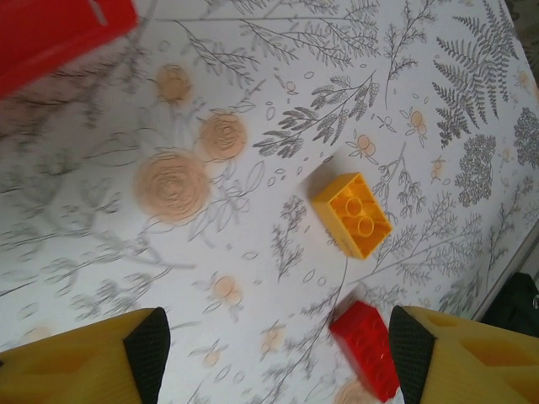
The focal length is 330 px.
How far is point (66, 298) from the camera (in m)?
0.159
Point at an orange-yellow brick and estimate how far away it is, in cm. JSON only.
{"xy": [352, 215], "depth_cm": 20.6}
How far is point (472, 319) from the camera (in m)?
0.297
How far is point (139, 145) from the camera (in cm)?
17.2
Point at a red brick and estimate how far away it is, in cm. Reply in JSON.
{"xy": [365, 350], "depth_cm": 21.6}
